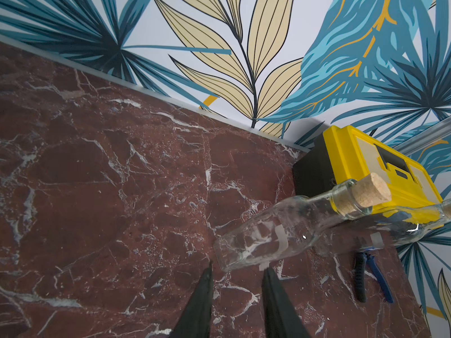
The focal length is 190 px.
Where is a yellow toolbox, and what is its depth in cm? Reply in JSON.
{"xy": [346, 155], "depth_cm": 39.0}
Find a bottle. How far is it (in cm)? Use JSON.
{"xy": [286, 228], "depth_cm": 19.8}
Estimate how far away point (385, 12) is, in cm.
36.0
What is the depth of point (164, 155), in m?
0.379
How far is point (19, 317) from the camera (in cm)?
20.9
